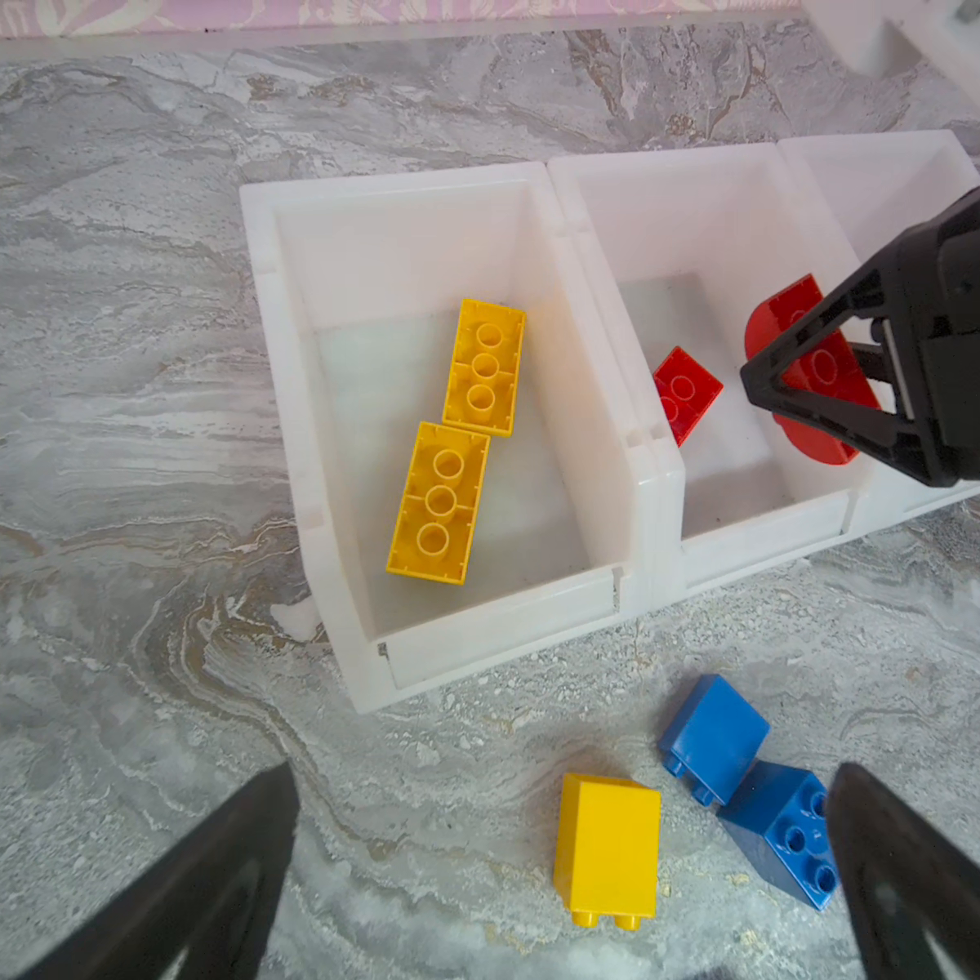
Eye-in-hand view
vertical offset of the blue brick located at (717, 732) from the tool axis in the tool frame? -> The gripper's vertical error to the blue brick located at (717, 732), expressed in its own frame, is 11.1 cm down.
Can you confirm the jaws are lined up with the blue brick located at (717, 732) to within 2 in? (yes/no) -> no
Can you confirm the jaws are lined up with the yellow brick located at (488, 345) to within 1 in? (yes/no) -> no
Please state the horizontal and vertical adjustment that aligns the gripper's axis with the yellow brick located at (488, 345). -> The alignment correction needed for the yellow brick located at (488, 345) in the end effector's frame is 3.3 cm to the left and 2.1 cm up.
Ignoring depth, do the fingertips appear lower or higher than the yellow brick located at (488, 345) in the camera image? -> In the camera image, the fingertips appear lower than the yellow brick located at (488, 345).
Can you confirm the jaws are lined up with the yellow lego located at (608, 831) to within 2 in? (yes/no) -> no
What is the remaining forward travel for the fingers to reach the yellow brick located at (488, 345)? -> 21.3 cm in the pointing direction.
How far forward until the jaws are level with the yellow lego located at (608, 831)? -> The yellow lego located at (608, 831) is 6.6 cm ahead.
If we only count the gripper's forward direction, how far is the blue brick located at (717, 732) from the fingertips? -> Around 10.5 cm to go.
